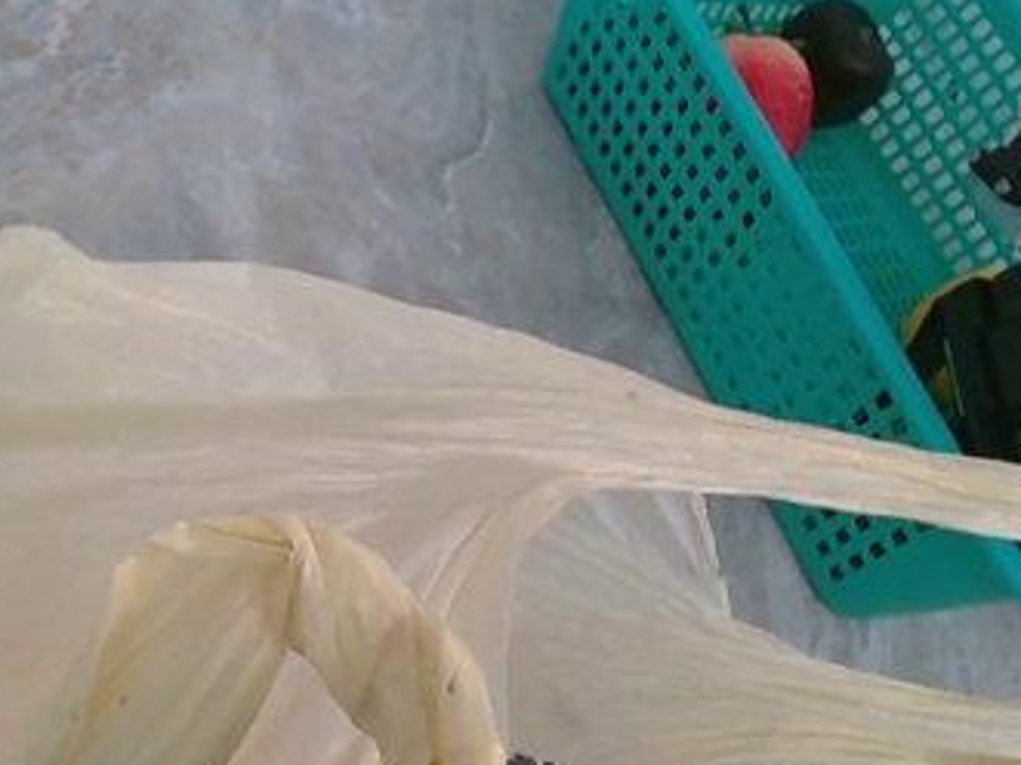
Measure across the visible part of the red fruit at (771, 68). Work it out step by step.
True size ≈ 5.2 cm
Edges: (752, 34), (806, 131)
Size in the image = √((806 − 752)² + (131 − 34)²) = 111 px
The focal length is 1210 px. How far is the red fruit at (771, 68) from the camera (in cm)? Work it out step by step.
Distance = focal length × true size ÷ size in the image = 1210 × 5.2 ÷ 111 = 56.7 cm
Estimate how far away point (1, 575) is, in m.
0.26
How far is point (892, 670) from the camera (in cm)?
48.0
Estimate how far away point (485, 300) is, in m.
0.47
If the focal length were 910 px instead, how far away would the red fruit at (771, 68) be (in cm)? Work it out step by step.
Distance = focal length × true size ÷ size in the image = 910 × 5.2 ÷ 111 = 42.6 cm
